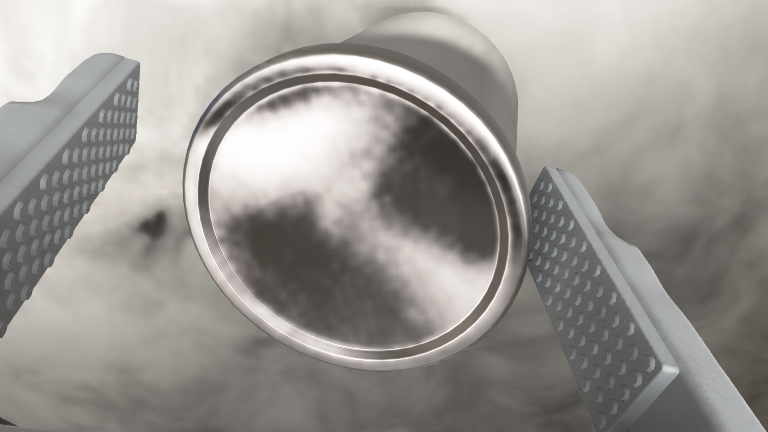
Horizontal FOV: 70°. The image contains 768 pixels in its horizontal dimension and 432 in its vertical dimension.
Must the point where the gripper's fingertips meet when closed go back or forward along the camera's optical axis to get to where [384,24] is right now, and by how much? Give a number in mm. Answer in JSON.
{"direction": "forward", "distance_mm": 42}

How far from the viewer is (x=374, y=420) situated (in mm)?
356

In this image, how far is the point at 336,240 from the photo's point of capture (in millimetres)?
141

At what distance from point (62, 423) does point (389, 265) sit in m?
0.312

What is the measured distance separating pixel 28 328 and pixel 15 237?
26.7 cm

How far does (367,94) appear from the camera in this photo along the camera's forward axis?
121mm

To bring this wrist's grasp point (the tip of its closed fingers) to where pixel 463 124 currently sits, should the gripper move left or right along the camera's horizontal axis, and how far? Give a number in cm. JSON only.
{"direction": "right", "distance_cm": 2.7}

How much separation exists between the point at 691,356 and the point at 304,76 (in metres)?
0.094

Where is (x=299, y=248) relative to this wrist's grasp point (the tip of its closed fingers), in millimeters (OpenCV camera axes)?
(-13, 25, 0)

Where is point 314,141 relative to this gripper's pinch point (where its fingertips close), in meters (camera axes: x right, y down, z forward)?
(-0.007, -0.001, -0.015)

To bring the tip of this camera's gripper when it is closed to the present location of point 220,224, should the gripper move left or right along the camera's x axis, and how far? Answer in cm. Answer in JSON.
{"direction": "left", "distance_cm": 3.4}

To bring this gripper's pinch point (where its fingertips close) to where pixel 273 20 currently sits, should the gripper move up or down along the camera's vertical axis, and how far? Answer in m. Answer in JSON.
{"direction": "up", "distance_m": 0.062}

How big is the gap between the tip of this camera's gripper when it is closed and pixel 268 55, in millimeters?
104

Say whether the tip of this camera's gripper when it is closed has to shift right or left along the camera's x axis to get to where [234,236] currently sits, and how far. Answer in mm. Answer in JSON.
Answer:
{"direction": "left", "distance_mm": 31}

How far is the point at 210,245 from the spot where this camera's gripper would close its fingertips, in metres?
0.045

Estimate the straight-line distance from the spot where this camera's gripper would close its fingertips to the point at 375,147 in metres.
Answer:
0.020

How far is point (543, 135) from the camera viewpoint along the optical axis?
0.826ft

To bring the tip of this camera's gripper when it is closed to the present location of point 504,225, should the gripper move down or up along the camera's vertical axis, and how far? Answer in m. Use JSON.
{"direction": "down", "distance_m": 0.018}

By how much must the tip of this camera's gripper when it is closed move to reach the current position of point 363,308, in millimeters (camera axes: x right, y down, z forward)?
(4, 41, 4)

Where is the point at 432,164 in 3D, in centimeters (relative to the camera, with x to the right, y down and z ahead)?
(1.1, -1.2, 12.5)
